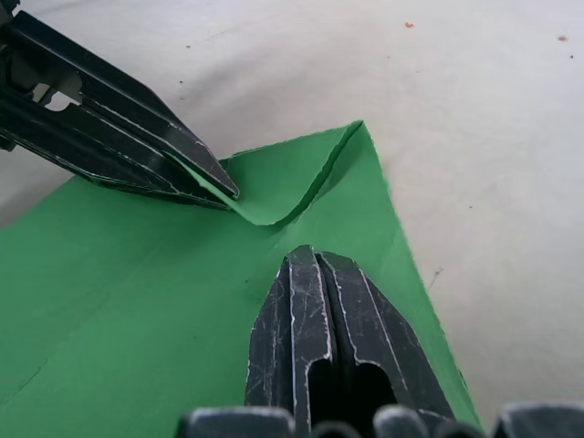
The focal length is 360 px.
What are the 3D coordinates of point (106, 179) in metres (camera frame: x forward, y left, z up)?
(0.103, 0.054, 0.011)

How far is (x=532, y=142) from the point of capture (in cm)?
13.3

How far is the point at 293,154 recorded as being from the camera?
5.07 inches

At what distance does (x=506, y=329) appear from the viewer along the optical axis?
9.7 centimetres

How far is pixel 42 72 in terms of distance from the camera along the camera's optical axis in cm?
10.4

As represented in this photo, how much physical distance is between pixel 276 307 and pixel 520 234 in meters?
0.088

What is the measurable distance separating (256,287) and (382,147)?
0.070 metres

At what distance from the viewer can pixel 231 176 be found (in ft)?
0.405

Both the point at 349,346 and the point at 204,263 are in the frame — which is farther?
the point at 204,263

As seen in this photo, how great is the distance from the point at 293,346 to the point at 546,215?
103 mm

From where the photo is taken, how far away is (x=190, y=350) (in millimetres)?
98

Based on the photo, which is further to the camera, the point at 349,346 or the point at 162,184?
the point at 162,184

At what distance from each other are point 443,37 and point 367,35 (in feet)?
0.119

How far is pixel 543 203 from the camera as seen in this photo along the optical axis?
4.67 inches

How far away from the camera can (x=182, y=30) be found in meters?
0.184

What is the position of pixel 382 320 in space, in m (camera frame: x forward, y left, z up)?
(0.067, -0.017, -0.019)

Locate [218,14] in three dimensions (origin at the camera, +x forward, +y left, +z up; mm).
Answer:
(191, 40, 110)

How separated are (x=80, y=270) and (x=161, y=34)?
0.432 feet

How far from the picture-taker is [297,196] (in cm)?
11.8

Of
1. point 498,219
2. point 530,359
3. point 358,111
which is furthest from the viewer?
point 358,111

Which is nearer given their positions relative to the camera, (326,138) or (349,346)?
(349,346)

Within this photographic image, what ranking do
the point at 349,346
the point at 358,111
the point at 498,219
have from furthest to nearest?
the point at 358,111, the point at 498,219, the point at 349,346

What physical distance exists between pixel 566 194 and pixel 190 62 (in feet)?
0.538
